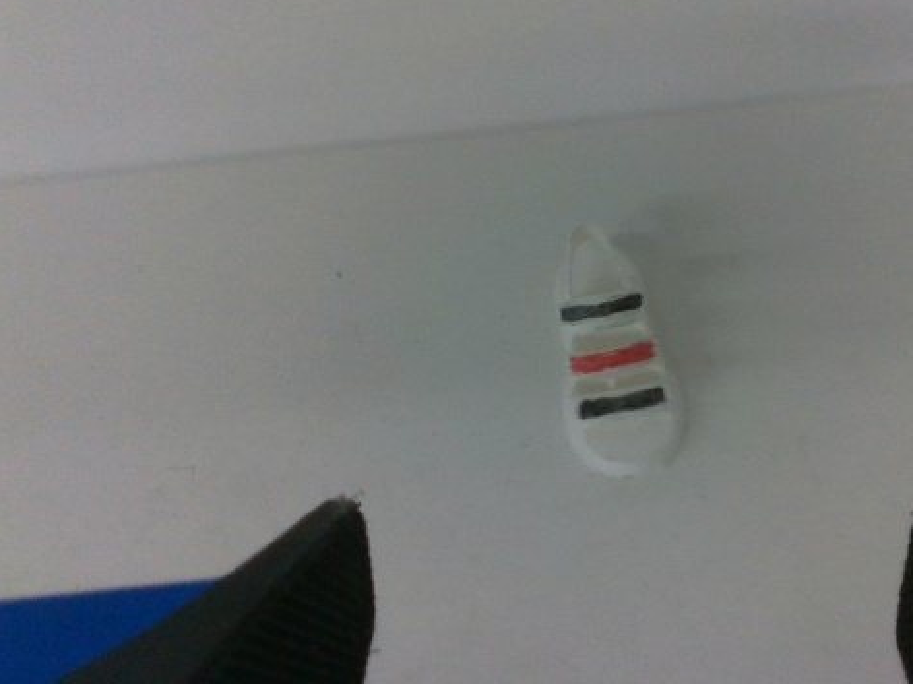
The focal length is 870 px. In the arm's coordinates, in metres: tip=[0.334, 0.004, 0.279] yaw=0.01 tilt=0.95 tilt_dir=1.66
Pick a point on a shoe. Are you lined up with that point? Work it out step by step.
Shoe: pixel (617, 355)
Going straight down, the gripper lands: below the image
Gap right in the image ~ -0.017 m
Gap up in the image ~ 0.195 m
Image right, in the arm's axes = (cos(yaw), sin(yaw)) = (cos(0.01), sin(0.01)) = (1.000, 0.010)
Image up, in the arm's axes = (-sin(yaw), cos(yaw)) = (-0.010, 1.000)
Move = gap right * image right + gap up * image up = -0.017 * (1.000, 0.010) + 0.195 * (-0.010, 1.000) = (-0.019, 0.195) m
New position = tip + move = (0.334, 0.004) + (-0.019, 0.195) = (0.315, 0.199) m
Length of the move = sqrt((-0.019)**2 + 0.195**2) = 0.196 m
Lined up (within 0.02 m)? 0.196 >= 0.02, so no
